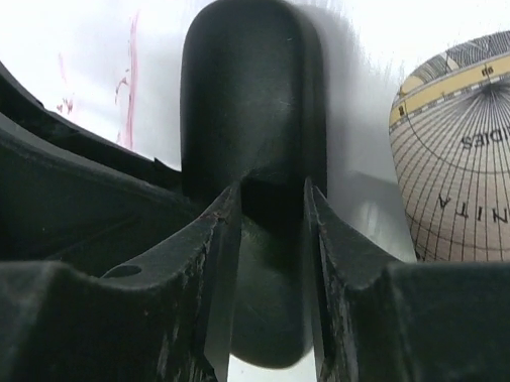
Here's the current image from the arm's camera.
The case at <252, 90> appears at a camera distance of 148 millimetres.
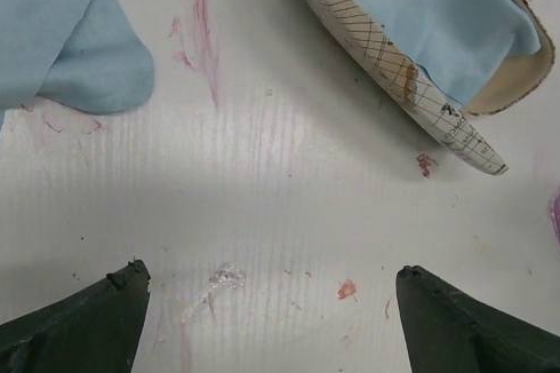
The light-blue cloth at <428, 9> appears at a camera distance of 244 millimetres.
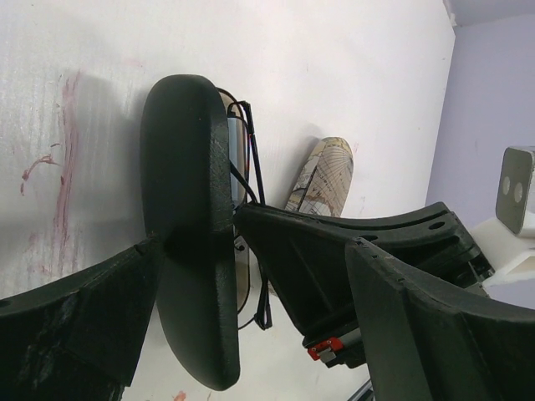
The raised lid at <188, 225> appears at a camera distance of 140 millimetres.
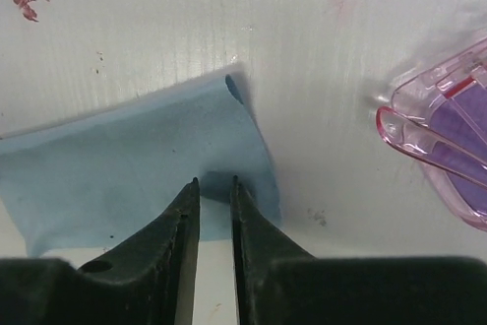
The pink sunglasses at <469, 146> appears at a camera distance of 118 millimetres.
